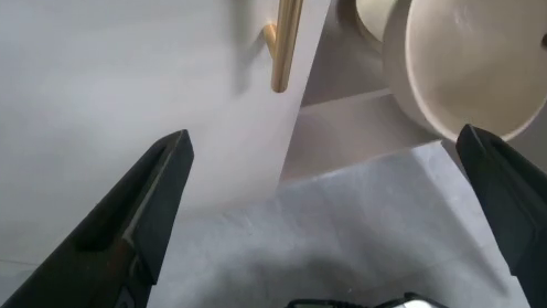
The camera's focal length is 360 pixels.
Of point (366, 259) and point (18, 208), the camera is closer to point (18, 208).
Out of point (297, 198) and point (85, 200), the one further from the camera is point (297, 198).
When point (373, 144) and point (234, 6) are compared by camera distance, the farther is point (373, 144).
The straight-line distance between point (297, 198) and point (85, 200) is 448 mm.
